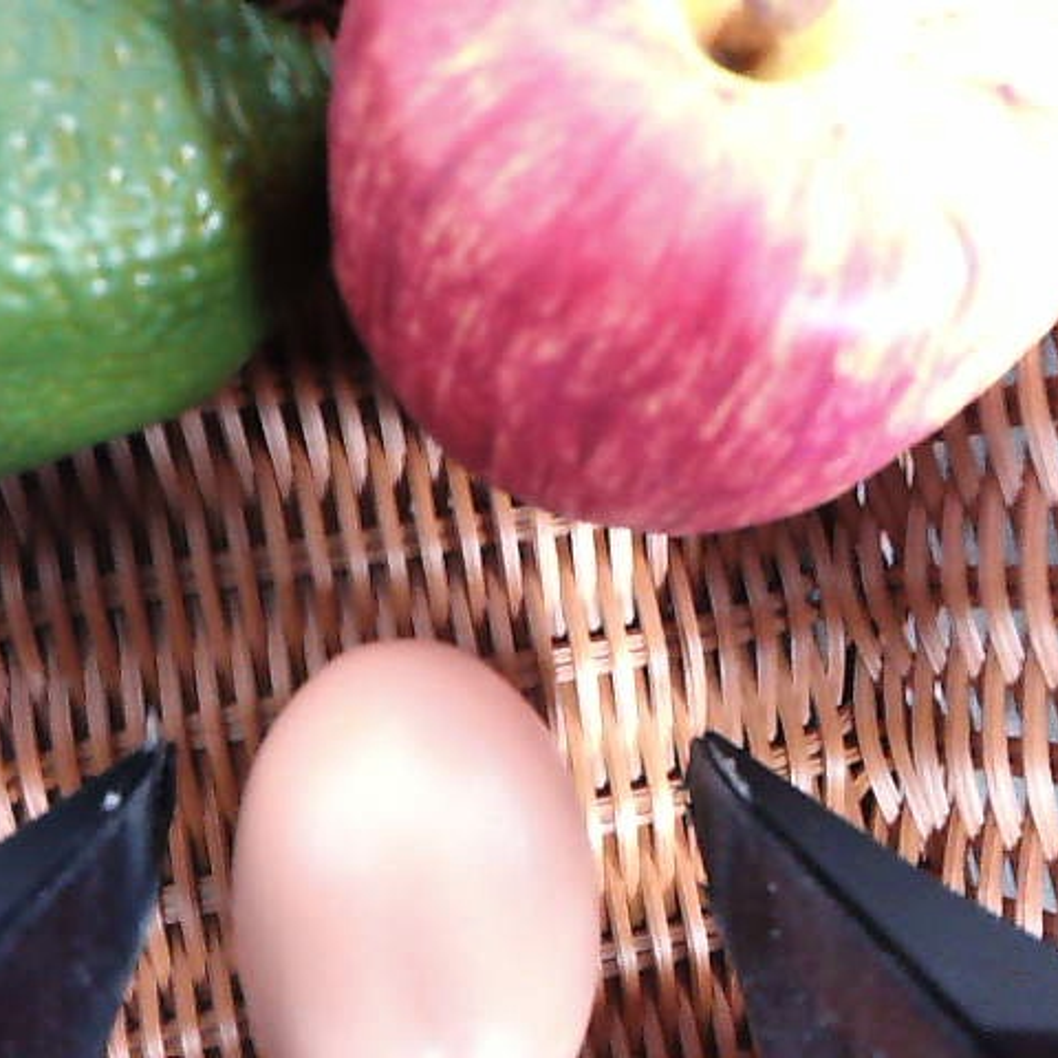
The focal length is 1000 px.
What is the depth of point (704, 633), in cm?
14.2
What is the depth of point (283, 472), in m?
0.138
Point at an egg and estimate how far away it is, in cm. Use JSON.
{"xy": [408, 860], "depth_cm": 10.3}
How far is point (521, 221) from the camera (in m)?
0.070
